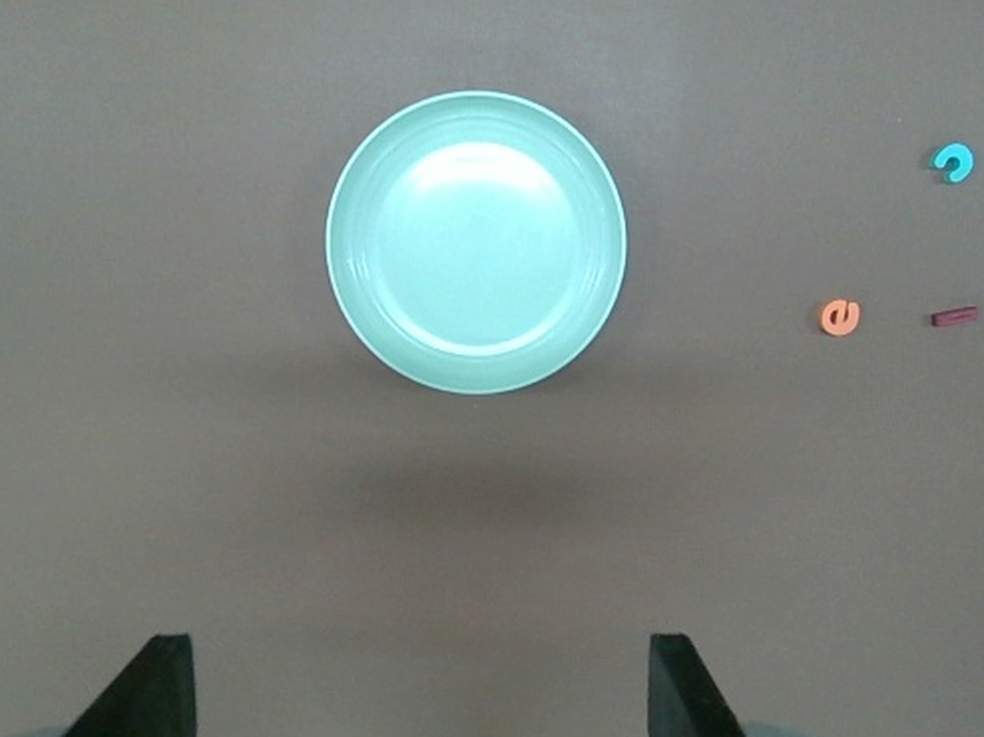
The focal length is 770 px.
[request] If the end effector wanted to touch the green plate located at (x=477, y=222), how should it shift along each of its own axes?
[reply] right 13 mm, up 123 mm, forward 372 mm
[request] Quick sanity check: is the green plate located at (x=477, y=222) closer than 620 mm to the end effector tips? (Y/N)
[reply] Y
